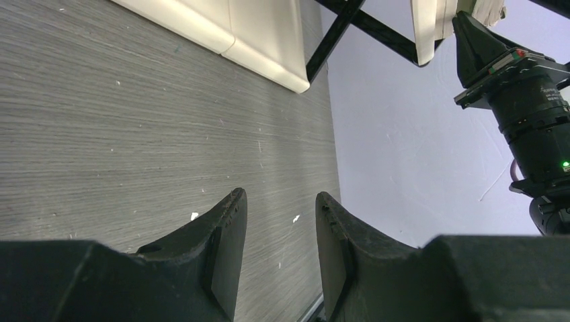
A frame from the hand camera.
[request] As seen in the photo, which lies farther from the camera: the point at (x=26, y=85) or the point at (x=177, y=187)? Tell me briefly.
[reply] The point at (x=177, y=187) is the farther one.
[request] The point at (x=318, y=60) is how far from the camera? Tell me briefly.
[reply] Roughly 0.52 m from the viewpoint.
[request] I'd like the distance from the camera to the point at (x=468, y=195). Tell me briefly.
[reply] 0.63 m.
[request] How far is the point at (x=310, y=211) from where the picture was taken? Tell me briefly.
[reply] It's about 0.54 m away.
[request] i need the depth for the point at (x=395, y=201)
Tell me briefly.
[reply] The point at (x=395, y=201) sits about 0.69 m away.
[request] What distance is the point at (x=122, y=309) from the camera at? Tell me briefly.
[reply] It's 0.04 m away.
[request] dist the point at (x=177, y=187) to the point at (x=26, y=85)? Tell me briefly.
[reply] My estimate is 0.13 m.
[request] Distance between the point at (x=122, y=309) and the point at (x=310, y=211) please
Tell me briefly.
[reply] My estimate is 0.51 m.
